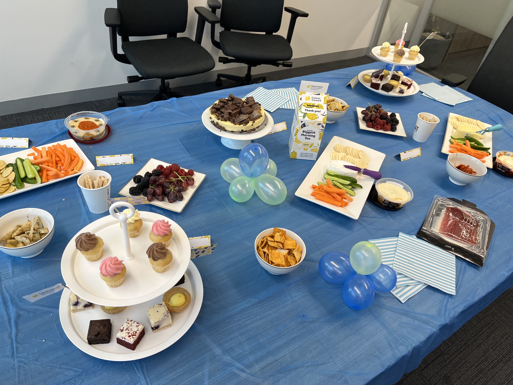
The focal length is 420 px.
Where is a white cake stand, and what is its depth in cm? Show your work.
Position in the image: (135, 313)
Opposite edges: (68, 337), (200, 307)
Apparent span = sqrt((200 - 68)^2 + (337 - 307)^2) = 135 px
Actual span: about 25.3 cm
Distance = focal length * actual span / apparent span = 420 * 25.3 / 135 = 78.7 cm
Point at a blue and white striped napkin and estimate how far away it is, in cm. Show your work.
Position in the image: (401, 278)
Opposite edges: (381, 238), (411, 297)
Apparent span = sqrt((411 - 381)^2 + (297 - 238)^2) = 66 px
Actual span: about 14.8 cm
Distance = focal length * actual span / apparent span = 420 * 14.8 / 66 = 94.2 cm
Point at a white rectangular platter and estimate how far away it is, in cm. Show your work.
Position in the image: (360, 177)
Opposite edges: (296, 196), (383, 158)
Apparent span = sqrt((383 - 296)^2 + (196 - 158)^2) = 95 px
Actual span: about 25.8 cm
Distance = focal length * actual span / apparent span = 420 * 25.8 / 95 = 114.1 cm
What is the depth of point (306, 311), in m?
0.866
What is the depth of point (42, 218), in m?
0.907
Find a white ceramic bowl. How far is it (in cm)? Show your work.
Position in the image: (276, 268)
Opposite edges: (256, 256), (305, 250)
Apparent span = sqrt((305 - 256)^2 + (256 - 250)^2) = 49 px
Actual span: about 10.6 cm
Distance = focal length * actual span / apparent span = 420 * 10.6 / 49 = 90.9 cm
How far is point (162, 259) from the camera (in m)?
0.728
